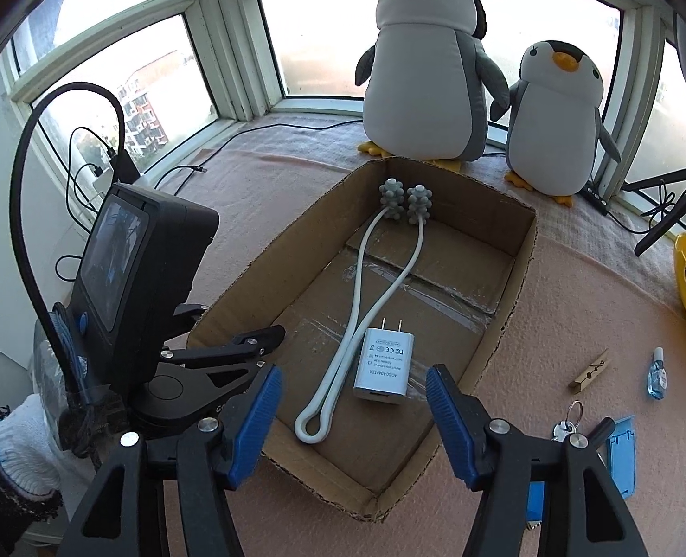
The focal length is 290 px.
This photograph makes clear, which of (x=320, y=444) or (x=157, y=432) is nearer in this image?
(x=157, y=432)

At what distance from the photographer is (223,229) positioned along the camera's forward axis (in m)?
0.337

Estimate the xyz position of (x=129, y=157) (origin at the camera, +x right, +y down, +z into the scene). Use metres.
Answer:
(-0.374, -0.217, 0.368)

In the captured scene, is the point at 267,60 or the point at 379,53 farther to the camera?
the point at 267,60

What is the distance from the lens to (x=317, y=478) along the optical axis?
131 millimetres

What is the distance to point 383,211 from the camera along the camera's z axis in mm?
272

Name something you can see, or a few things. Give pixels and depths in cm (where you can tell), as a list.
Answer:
- blue card (621,455)
- wooden clothespin (588,371): 16.2 cm
- small blue bottle (656,372)
- open cardboard box (521,292)
- white power adapter (382,367): 17.9 cm

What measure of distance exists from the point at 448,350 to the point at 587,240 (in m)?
0.244

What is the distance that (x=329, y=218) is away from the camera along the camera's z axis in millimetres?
255

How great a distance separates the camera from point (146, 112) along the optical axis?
15.94 inches

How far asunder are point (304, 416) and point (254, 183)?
1.082ft

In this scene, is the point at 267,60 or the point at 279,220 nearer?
the point at 279,220

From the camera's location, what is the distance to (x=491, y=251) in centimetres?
25.1

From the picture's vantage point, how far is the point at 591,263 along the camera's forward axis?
23.2cm

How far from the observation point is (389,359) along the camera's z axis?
0.183 m

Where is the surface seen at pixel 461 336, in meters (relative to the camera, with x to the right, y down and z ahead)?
(0.093, 0.045, 0.209)

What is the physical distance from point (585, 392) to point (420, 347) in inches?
6.15

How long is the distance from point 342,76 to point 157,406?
1.915ft
